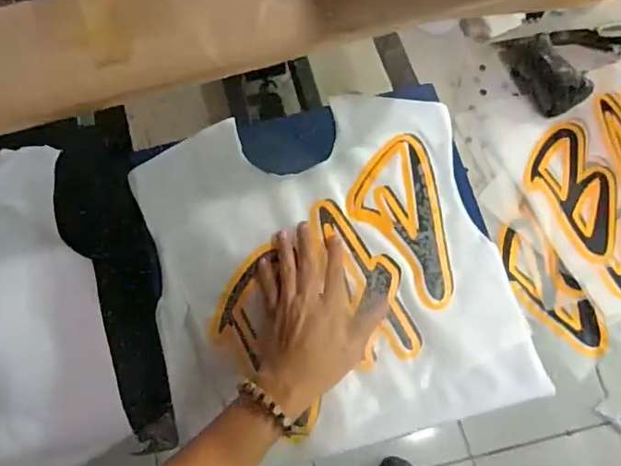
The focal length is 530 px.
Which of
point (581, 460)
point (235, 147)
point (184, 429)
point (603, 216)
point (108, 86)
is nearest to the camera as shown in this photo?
point (108, 86)

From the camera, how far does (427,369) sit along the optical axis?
22.16 inches

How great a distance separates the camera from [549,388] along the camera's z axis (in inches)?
22.18

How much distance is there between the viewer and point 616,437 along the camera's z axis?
4.350 ft

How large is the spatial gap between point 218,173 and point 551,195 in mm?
461

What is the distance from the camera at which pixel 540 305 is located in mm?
699

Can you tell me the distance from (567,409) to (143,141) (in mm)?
1207

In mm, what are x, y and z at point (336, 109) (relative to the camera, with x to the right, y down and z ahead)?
(31, -150, 638)

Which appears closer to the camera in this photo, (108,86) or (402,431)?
(108,86)

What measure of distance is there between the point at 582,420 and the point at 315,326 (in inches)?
44.15

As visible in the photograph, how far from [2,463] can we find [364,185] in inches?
21.49

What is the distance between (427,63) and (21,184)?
60.7cm

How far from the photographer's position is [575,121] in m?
0.781

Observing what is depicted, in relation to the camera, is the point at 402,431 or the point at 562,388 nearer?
the point at 402,431

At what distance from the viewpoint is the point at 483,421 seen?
4.371ft

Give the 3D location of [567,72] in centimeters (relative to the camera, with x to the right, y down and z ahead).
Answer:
(35.9, -22.5, 75.0)

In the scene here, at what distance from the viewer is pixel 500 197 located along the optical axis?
0.746 meters

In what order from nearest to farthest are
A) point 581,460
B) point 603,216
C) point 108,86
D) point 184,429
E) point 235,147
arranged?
point 108,86 → point 184,429 → point 235,147 → point 603,216 → point 581,460

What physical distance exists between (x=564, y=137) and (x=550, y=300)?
0.799 feet

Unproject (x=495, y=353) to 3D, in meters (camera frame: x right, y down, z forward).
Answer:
(0.195, 0.128, 0.563)

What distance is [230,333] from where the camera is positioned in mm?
571

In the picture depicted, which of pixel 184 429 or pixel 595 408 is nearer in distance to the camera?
pixel 184 429

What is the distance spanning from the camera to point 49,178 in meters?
0.678
